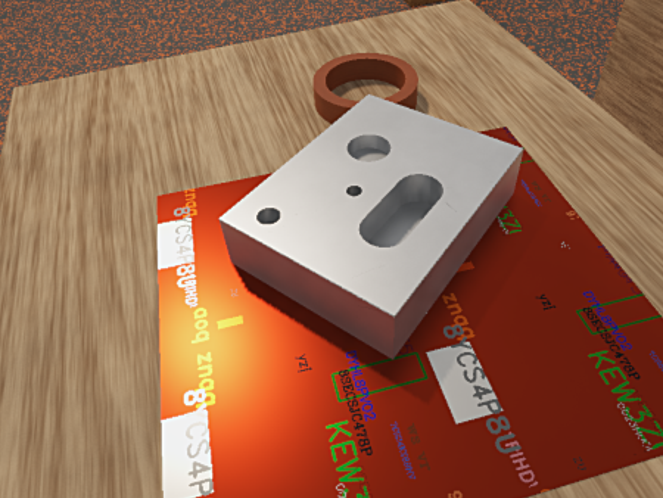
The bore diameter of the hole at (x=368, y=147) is 33mm.
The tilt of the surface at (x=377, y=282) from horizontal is 0°.
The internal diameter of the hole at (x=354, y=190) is 11mm.
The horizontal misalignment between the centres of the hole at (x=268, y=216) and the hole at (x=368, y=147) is 97mm.
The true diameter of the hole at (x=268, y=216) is 16mm.
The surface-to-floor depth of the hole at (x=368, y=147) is 13mm.
